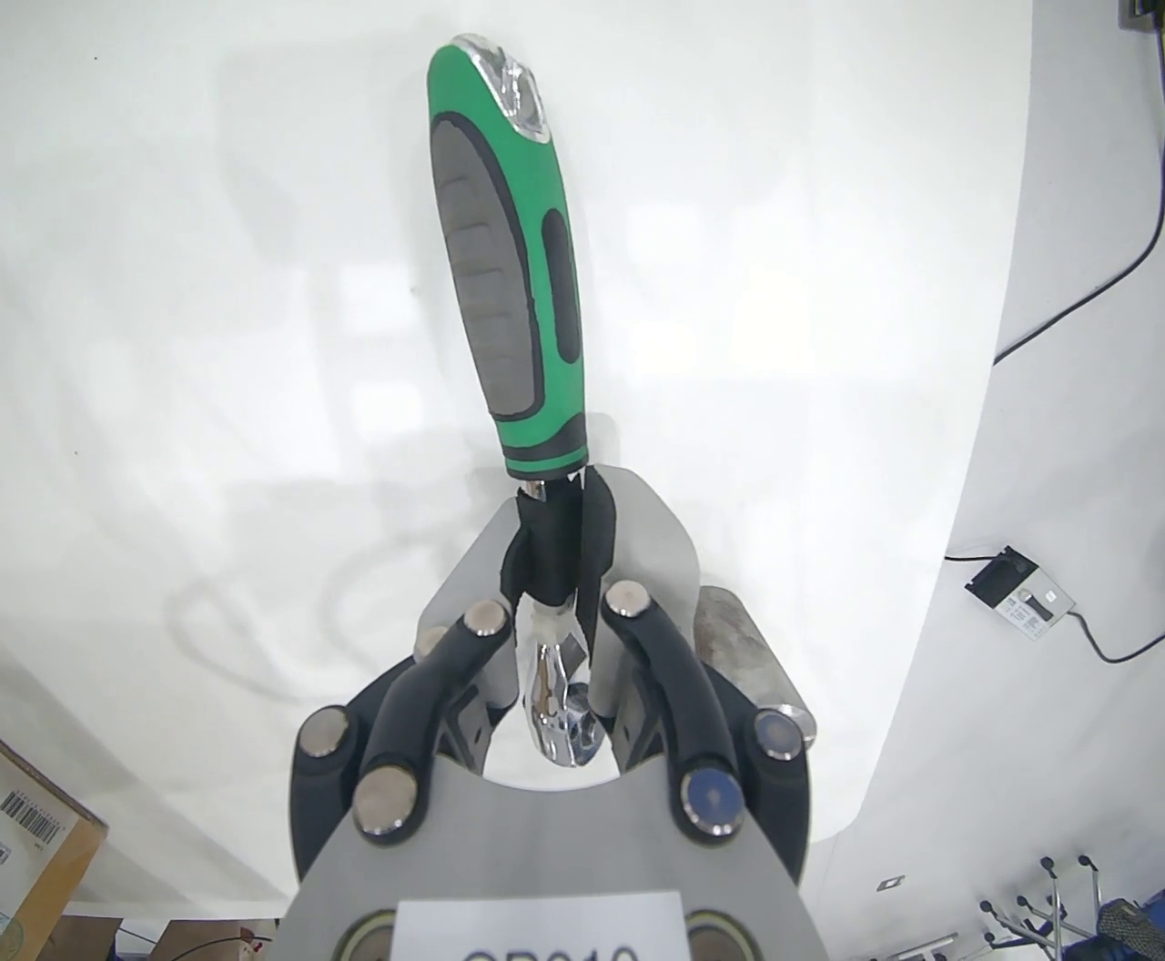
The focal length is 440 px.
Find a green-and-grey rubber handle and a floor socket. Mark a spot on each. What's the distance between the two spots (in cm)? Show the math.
Green-and-grey rubber handle: pixel (506, 273), depth ≈ 8.7 cm
Floor socket: pixel (1019, 598), depth ≈ 89.8 cm
Offset in the image plane ≈ 106.1 cm
Depth offset = 89.8 - 8.7 = 81.1 cm
Straight-line distance = √(offset in the image plane² + depth offset²) = √(106.1² + 81.1²) = 133.5 cm
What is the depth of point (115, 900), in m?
0.265
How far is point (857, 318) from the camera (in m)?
0.122
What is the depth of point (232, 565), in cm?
14.7
